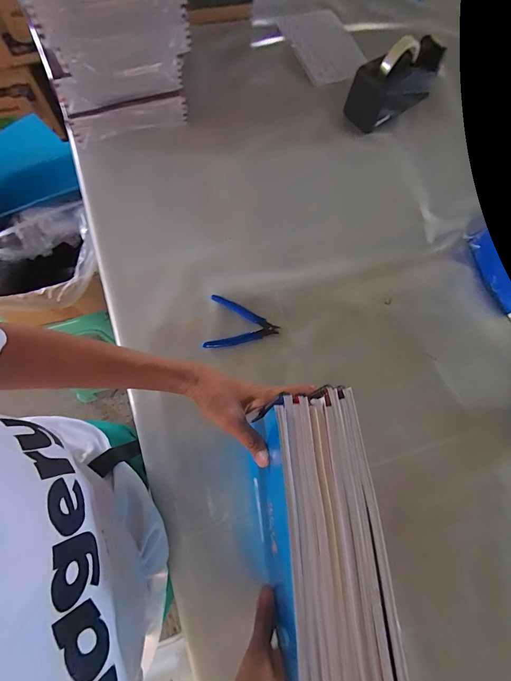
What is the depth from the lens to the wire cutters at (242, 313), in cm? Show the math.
Opposite edges: (202, 347), (279, 328)
Real size parallel to the image plane ~ 12.8 cm
Size in the image = sqrt((279 - 202)**2 + (347 - 328)**2) = 79 px
Focal length ~ 340 px
Depth = focal length * real size / size in the image = 340 * 12.8 / 79 = 55.1 cm
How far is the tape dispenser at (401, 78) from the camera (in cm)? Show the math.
Opposite edges: (344, 116), (444, 46)
Real size parallel to the image plane ~ 23.2 cm
Size in the image = sqrt((444 - 344)**2 + (116 - 46)**2) = 122 px
Depth = focal length * real size / size in the image = 340 * 23.2 / 122 = 64.7 cm
